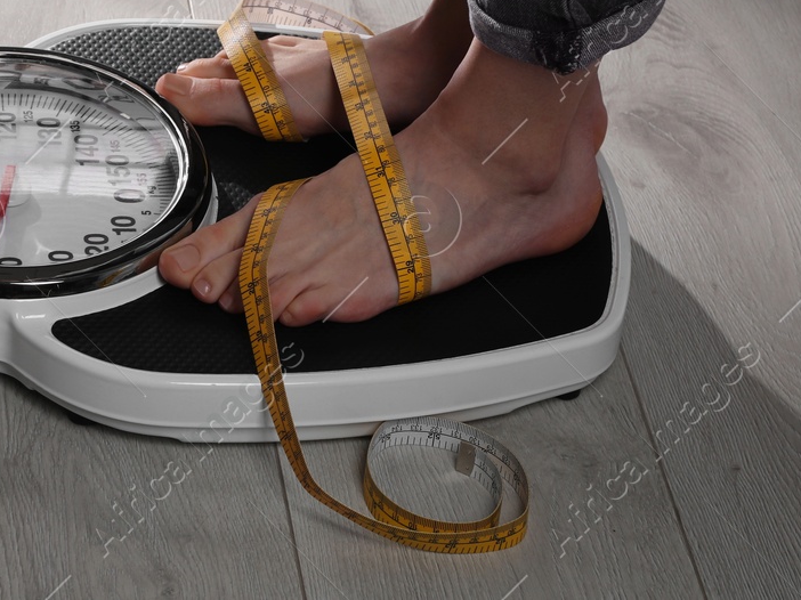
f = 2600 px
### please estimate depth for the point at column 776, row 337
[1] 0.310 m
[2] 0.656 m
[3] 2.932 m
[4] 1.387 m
[4] 1.387 m

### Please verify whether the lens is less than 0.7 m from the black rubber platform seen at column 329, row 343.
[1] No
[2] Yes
[1] No

